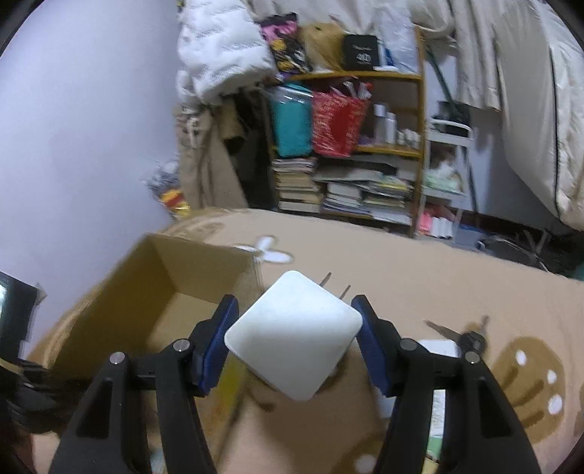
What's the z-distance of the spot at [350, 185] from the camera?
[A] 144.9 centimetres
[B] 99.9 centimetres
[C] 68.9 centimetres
B
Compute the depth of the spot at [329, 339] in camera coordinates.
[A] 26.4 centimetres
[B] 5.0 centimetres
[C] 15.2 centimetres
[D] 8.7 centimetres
D
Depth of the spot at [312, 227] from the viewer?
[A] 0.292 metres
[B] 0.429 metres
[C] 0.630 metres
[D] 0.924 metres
B
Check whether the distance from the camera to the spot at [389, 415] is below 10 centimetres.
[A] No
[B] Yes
A
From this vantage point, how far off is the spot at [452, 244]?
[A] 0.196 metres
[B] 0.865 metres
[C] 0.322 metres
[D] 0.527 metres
B
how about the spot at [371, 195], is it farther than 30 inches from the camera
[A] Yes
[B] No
A
